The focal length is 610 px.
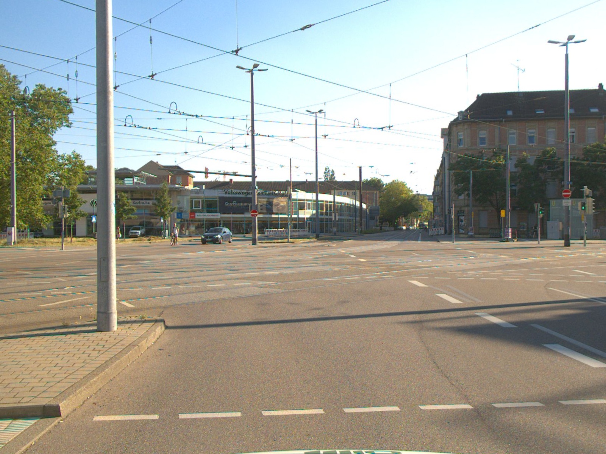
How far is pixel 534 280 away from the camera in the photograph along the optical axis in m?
17.8

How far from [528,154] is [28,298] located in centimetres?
7067

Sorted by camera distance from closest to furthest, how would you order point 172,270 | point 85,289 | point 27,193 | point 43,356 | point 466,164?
point 43,356, point 85,289, point 172,270, point 27,193, point 466,164

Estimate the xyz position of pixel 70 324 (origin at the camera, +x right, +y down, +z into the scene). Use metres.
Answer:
(-3.32, 1.32, 8.83)

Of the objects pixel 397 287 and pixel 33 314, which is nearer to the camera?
pixel 33 314

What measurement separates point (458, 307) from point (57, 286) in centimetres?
1027

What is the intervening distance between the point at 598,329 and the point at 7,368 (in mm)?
8549

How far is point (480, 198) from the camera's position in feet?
258

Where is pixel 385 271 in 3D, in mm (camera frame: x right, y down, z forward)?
(2776, 1433, 20481)

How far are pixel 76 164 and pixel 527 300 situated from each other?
67.2 metres

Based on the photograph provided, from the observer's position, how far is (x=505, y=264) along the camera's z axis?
2370 centimetres

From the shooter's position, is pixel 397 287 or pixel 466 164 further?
pixel 466 164

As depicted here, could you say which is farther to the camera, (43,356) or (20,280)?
(20,280)

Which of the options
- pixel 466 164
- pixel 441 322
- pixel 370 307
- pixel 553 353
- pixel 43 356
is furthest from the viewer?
pixel 466 164

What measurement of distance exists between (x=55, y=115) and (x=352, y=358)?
69.7m

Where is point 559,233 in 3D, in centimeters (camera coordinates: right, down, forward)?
(2723, 70, 6421)

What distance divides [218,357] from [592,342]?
534 centimetres

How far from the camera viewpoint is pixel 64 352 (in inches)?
273

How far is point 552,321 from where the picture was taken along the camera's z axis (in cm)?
1064

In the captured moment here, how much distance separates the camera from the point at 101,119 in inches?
326

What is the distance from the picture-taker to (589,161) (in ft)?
238

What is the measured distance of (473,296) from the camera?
551 inches

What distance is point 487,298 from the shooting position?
1378cm
